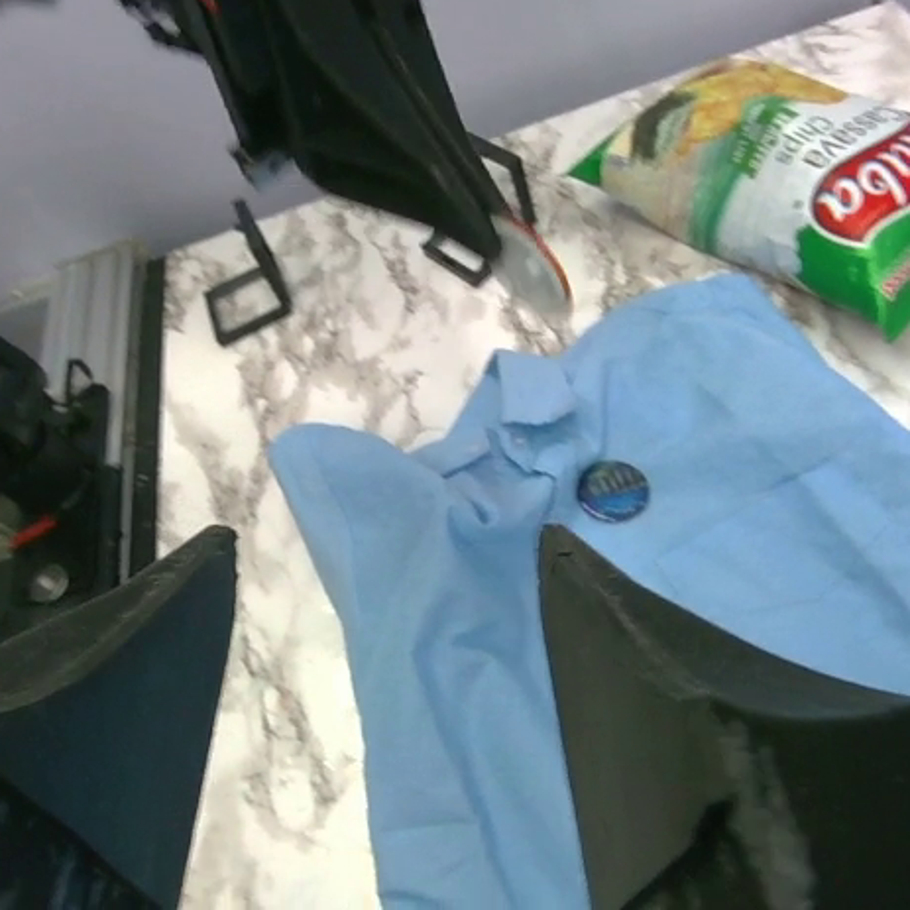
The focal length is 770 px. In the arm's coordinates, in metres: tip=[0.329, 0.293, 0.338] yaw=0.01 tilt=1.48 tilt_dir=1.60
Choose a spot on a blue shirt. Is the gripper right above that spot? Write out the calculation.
Blue shirt: at (800, 521)
Where the gripper would land: (559, 816)
Offset right in the image ≈ 0.149 m
Offset up in the image ≈ 0.132 m
Image right, in the arm's axes = (cos(yaw), sin(yaw)) = (cos(0.01), sin(0.01)) = (1.000, 0.010)
Image up, in the arm's axes = (-sin(yaw), cos(yaw)) = (-0.010, 1.000)
Move = offset right × image right + offset up × image up = 0.149 × (1.000, 0.010) + 0.132 × (-0.010, 1.000) = (0.148, 0.133) m
New position = tip + move = (0.329, 0.293) + (0.148, 0.133) = (0.477, 0.426) m
Length of the move = √(0.148² + 0.133²) = 0.199 m
Lined up (within 0.02 m)? 0.199 ≥ 0.02, so no
